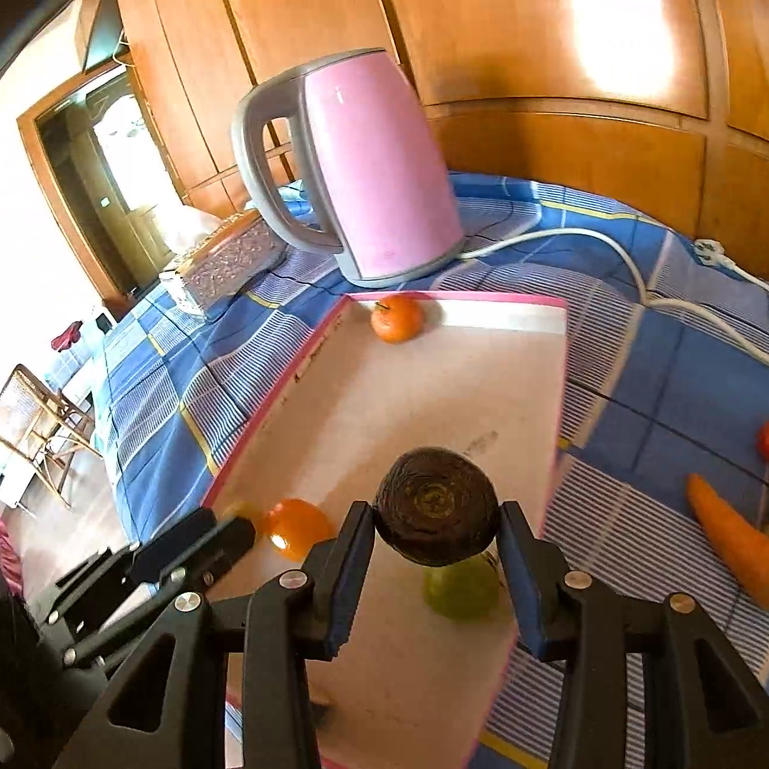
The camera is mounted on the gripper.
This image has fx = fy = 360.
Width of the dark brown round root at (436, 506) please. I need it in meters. 0.039 meters
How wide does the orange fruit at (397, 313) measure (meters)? 0.038 meters
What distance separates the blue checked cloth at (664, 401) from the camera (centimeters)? 20.6 centimeters
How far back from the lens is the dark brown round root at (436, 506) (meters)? 0.107 meters
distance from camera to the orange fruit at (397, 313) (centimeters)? 25.9 centimeters
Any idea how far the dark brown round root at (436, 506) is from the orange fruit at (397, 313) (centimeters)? 18.4 centimeters
